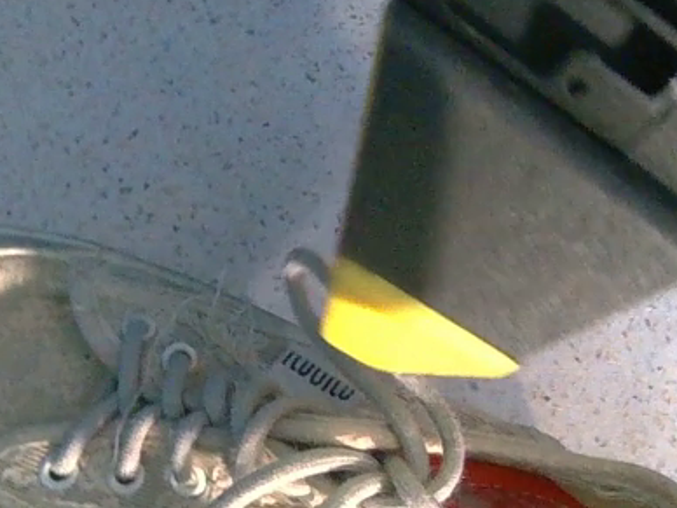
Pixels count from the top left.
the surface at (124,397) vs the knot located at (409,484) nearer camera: knot located at (409,484)
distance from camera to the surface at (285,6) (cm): 32.9
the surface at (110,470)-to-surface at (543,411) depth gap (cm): 8.1
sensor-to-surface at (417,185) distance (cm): 9.8
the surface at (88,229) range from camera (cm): 24.9
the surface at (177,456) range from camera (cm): 15.3
